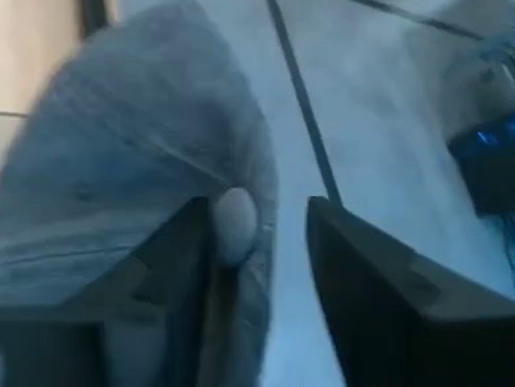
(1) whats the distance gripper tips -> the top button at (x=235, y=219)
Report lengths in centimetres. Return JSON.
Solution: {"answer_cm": 2.3}
